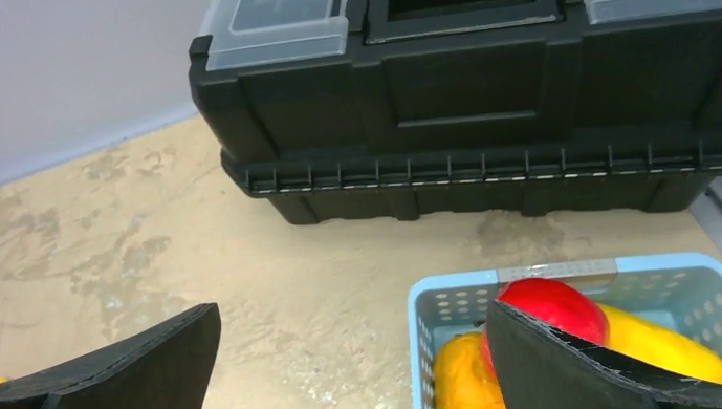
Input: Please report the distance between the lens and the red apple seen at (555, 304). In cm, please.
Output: About 27.3 cm from the camera.
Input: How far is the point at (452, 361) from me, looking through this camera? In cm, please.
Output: Close to 33.2 cm.
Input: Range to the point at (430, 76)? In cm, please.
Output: The depth is 29.0 cm.
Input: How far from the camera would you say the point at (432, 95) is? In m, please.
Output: Around 0.302 m.
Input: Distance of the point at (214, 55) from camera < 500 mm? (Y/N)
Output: Y
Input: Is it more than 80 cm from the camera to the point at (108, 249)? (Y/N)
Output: N
